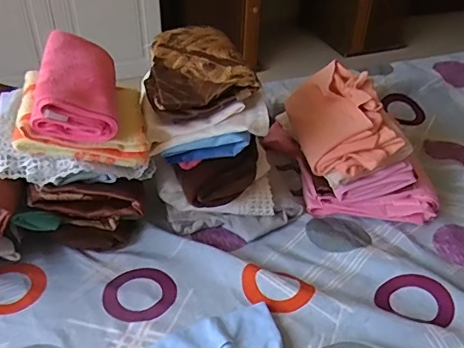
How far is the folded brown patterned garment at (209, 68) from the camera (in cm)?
71.6
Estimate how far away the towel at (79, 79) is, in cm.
63.0
